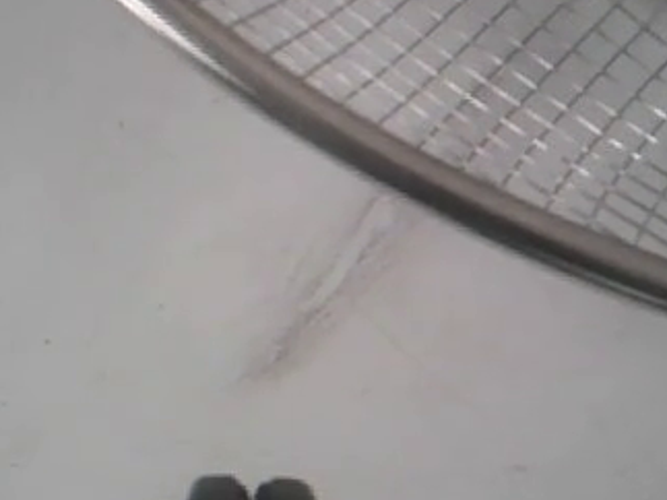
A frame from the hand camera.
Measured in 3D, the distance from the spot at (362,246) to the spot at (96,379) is 64 mm.
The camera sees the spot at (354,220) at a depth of 198 mm.
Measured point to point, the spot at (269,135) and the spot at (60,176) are 45 mm apart.
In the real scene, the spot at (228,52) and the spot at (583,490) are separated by 116 mm, point to point.
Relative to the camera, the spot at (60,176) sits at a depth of 207 mm.
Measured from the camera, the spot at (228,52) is 128 mm away.
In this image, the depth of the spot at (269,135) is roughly 199 mm.
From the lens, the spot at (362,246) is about 198 mm away.
